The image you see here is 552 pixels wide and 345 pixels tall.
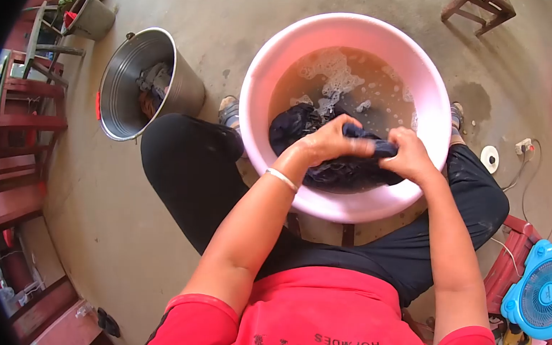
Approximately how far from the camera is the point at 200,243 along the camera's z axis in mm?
351

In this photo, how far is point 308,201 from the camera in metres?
0.563

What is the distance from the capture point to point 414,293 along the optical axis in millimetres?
356

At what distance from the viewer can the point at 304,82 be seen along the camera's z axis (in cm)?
63.6

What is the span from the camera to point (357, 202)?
569 millimetres

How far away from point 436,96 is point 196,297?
702 millimetres

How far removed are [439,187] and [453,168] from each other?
0.277 meters

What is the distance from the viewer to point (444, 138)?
0.481 metres

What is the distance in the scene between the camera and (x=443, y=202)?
28.4 centimetres

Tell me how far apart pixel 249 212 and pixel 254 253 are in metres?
0.062

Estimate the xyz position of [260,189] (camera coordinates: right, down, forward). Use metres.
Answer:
(-0.023, 0.026, 0.328)

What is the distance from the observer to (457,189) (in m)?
0.373

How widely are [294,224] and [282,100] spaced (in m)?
0.392

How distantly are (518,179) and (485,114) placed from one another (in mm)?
437

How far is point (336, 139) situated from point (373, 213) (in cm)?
28.3

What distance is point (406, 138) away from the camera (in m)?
0.346

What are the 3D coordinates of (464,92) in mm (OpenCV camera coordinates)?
(767, -351, 622)

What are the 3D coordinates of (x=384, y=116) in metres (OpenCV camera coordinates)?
(0.333, -0.178, 0.612)
